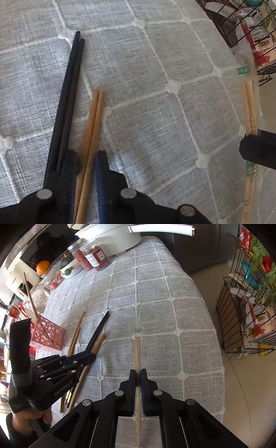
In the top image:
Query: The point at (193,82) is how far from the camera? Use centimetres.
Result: It's 18 cm away.
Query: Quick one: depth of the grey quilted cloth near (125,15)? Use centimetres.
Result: The camera is 17 cm from the grey quilted cloth near (125,15).
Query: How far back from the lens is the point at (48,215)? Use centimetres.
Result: Approximately 6 cm.
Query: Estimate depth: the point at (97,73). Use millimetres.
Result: I'd estimate 142 mm.
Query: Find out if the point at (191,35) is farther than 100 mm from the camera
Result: Yes
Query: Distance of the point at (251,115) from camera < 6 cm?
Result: No
